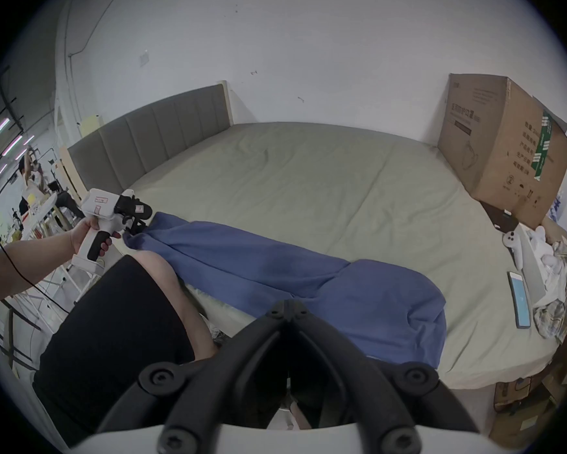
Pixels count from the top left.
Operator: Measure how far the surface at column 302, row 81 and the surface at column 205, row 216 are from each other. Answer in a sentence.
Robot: Measured in 3D, the distance from the surface at column 302, row 81 to the surface at column 205, row 216 is 1078mm.
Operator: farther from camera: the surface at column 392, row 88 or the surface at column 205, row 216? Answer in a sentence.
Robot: Comparing the surface at column 205, row 216 and the surface at column 392, row 88, the more distant object is the surface at column 392, row 88.
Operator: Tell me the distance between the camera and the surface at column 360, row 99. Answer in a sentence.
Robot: The camera is separated from the surface at column 360, row 99 by 883mm.
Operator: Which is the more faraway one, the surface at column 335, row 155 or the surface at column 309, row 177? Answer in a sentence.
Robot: Of the surface at column 335, row 155 and the surface at column 309, row 177, the one with the larger depth is the surface at column 335, row 155.
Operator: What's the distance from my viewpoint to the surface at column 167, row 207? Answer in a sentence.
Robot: Relative to the camera, the surface at column 167, row 207 sits at a depth of 514mm.
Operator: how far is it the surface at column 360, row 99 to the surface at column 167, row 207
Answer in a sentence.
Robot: The surface at column 167, row 207 lies at a distance from the surface at column 360, row 99 of about 1163mm.
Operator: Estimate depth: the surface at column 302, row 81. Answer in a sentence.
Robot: The camera is separated from the surface at column 302, row 81 by 941mm.
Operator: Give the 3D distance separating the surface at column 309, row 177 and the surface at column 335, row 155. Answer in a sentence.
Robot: The surface at column 309, row 177 and the surface at column 335, row 155 are 214mm apart.
